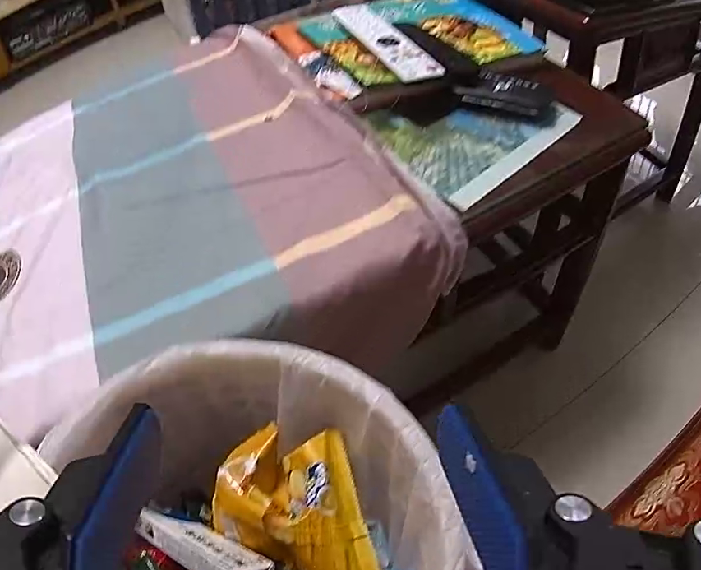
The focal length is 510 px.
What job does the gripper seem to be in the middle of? Putting rubbish in a bin
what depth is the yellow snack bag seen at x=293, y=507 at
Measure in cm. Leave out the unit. 30.6
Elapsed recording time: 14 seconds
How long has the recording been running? The recording has been running for 14 seconds.
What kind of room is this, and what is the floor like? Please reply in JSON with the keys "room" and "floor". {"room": "living room", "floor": "pale shiny tiles"}
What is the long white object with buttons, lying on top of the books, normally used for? It looks like a remote control, which is used to operate a device such as a TV from a distance.
